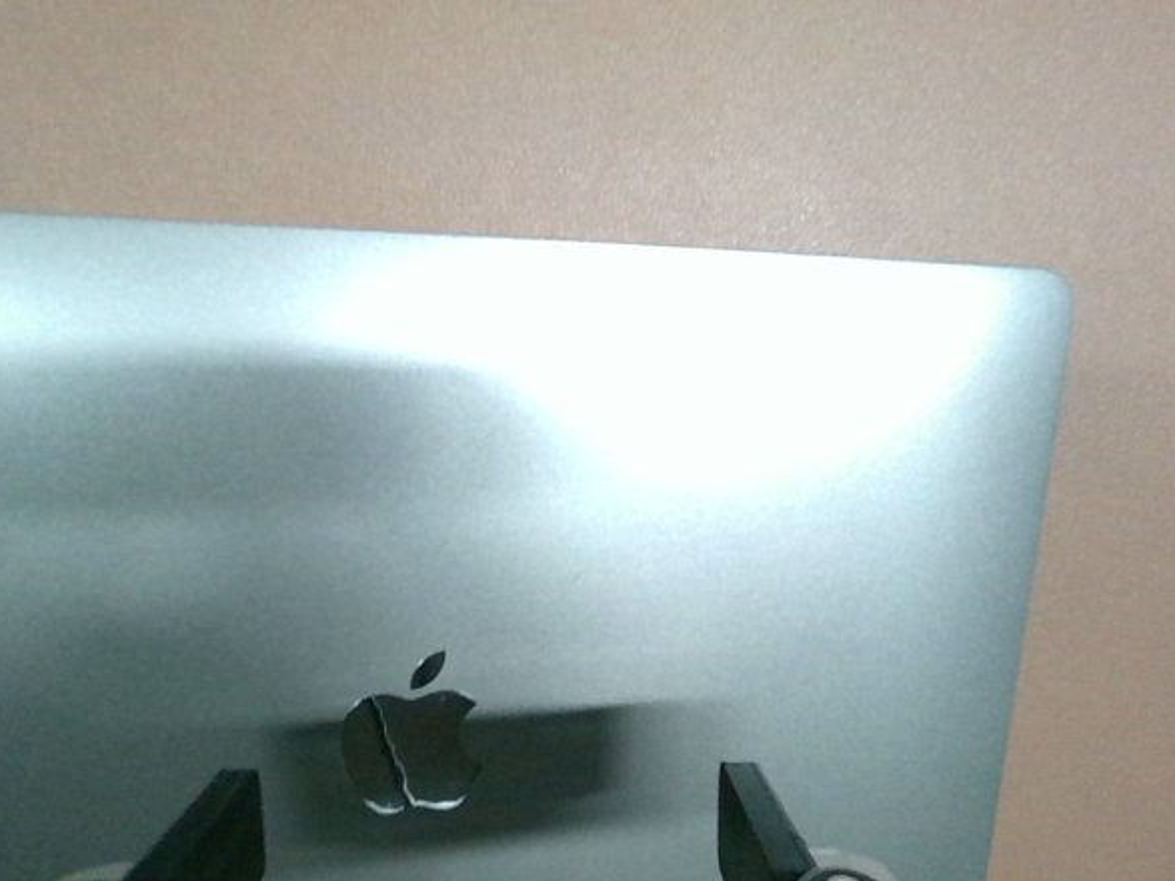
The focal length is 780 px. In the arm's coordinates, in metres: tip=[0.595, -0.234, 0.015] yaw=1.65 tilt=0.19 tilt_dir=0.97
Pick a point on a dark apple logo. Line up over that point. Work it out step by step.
Dark apple logo: pixel (413, 729)
Where the gripper would land: (489, 749)
Error right in the picture ≈ -0.017 m
Error up in the picture ≈ 0.006 m
Picture right, in the arm's axes = (cos(yaw), sin(yaw)) = (cos(1.65), sin(1.65)) = (-0.079, 0.997)
Picture up, in the arm's axes = (-sin(yaw), cos(yaw)) = (-0.997, -0.079)
Move = error right × picture right + error up × picture up = -0.017 × (-0.079, 0.997) + 0.006 × (-0.997, -0.079) = (-0.005, -0.017) m
Target = tip + move = (0.595, -0.234) + (-0.005, -0.017) = (0.590, -0.251) m
Distance to move = √((-0.005)² + (-0.017)²) = 0.018 m
Lined up already (within 0.02 m)? 0.018 < 0.02, so yes
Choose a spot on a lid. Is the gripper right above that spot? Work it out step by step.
Lid: pixel (497, 463)
Where the gripper would land: (489, 749)
Error right in the picture ≈ 0.004 m
Error up in the picture ≈ 0.066 m
Picture right, in the arm's axes = (cos(yaw), sin(yaw)) = (cos(1.65), sin(1.65)) = (-0.079, 0.997)
Picture up, in the arm's axes = (-sin(yaw), cos(yaw)) = (-0.997, -0.079)
Move = error right × picture right + error up × picture up = 0.004 × (-0.079, 0.997) + 0.066 × (-0.997, -0.079) = (-0.066, -0.001) m
Target = tip + move = (0.595, -0.234) + (-0.066, -0.001) = (0.529, -0.235) m
Distance to move = √((-0.066)² + (-0.001)²) = 0.066 m
Lined up (within 0.02 m)? 0.066 ≥ 0.02, so no
